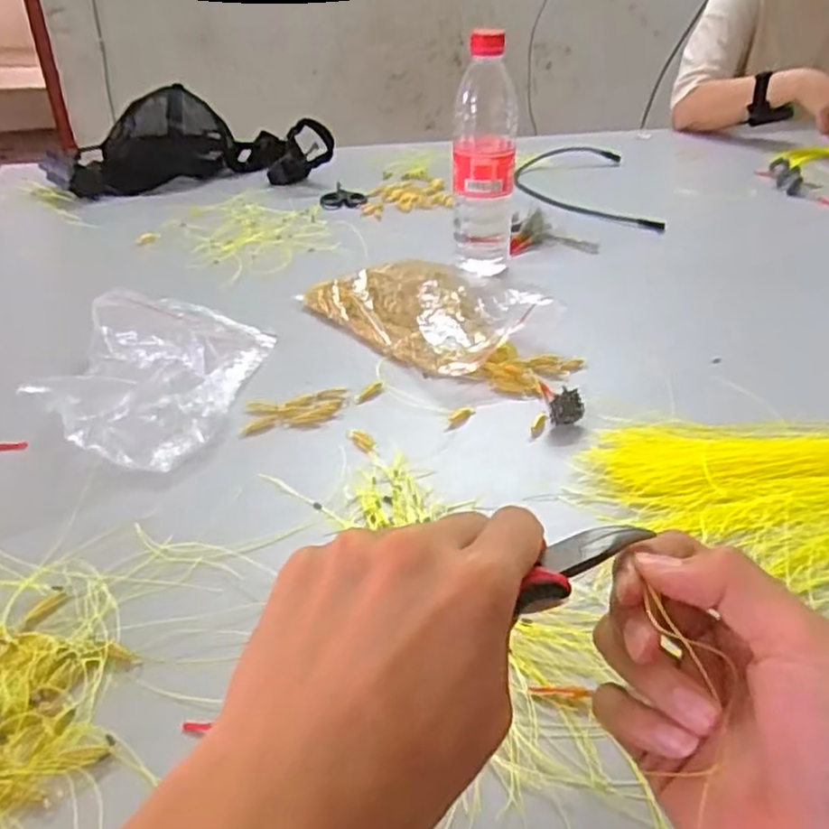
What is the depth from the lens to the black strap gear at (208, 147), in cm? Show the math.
Edges: (74, 159), (334, 139)
Real size parallel to the image plane ≈ 35.9 cm
Size in the image = √((334 - 74)² + (159 - 139)²) = 261 px
Focal length ≈ 710 px
Distance from the camera = focal length · real size / size in the image = 710 · 35.9 / 261 = 97.7 cm
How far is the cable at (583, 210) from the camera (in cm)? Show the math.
Edges: (516, 187), (664, 222)
Real size parallel to the image plane ≈ 21.2 cm
Size in the image = √((664 - 516)² + (222 - 187)²) = 152 px
Distance from the camera = focal length · real size / size in the image = 710 · 21.2 / 152 = 99.0 cm
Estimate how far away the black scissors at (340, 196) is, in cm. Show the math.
Edges: (319, 199), (367, 196)
Real size parallel to the image plane ≈ 6.4 cm
Size in the image = √((367 - 319)² + (199 - 196)²) = 48 px
Distance from the camera = focal length · real size / size in the image = 710 · 6.4 / 48 = 94.7 cm
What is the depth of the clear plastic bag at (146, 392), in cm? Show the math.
Edges: (200, 305), (98, 456)
Real size parallel to the image plane ≈ 13.6 cm
Size in the image = √((200 - 98)² + (456 - 305)²) = 182 px
Distance from the camera = focal length · real size / size in the image = 710 · 13.6 / 182 = 53.1 cm
